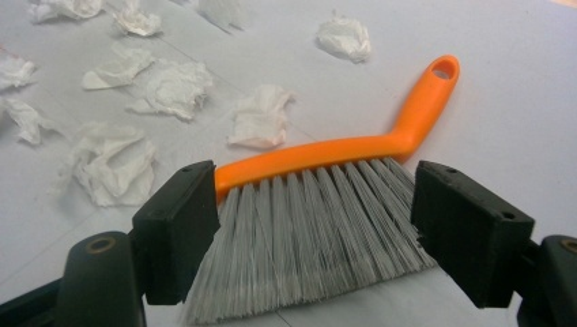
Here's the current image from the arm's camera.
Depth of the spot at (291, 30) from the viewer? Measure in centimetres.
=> 25.4 centimetres
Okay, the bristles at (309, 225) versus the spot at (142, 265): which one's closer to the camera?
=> the spot at (142, 265)
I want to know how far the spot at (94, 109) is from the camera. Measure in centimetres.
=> 19.9 centimetres
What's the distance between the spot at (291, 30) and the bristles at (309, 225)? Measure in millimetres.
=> 185 millimetres
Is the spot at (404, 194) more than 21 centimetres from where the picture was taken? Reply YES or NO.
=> NO
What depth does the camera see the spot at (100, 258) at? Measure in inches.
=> 2.4 inches
